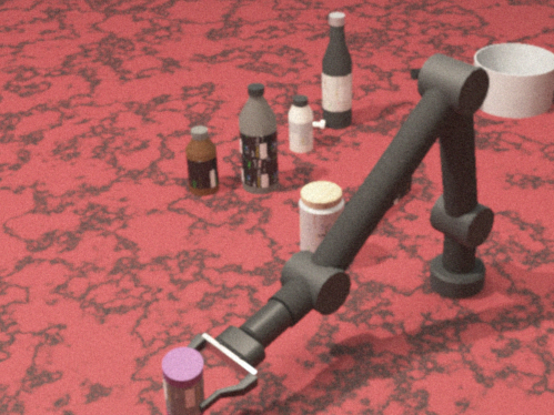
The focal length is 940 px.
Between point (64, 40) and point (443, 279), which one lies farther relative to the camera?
point (64, 40)

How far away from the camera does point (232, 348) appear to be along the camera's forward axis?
3.778 feet

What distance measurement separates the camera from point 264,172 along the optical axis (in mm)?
1673

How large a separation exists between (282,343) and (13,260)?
49.5cm

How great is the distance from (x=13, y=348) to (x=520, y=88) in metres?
1.107

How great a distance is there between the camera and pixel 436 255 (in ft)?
4.785

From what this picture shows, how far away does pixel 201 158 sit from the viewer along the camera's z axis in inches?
65.24

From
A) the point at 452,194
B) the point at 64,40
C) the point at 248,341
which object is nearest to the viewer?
the point at 248,341

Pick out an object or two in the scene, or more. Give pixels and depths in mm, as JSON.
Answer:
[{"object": "bottle", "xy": [183, 388], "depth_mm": 1067}]

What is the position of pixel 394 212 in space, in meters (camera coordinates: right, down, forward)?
(0.205, 0.009, 1.629)

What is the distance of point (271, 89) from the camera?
6.824 ft

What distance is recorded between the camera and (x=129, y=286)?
1.472 m

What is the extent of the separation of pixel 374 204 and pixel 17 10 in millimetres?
1665

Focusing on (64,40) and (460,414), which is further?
(64,40)

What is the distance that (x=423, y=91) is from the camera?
4.082ft

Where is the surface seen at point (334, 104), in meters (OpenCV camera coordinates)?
(0.115, -0.205, 1.875)

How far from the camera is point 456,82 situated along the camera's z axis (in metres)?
1.200

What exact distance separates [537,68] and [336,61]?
18.77 inches
